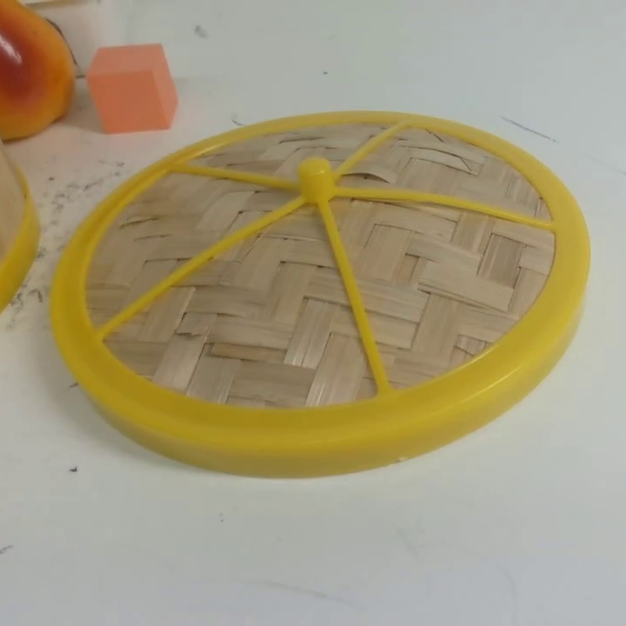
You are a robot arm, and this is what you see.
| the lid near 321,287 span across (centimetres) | 21.4 |
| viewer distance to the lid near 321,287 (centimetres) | 30.0 |
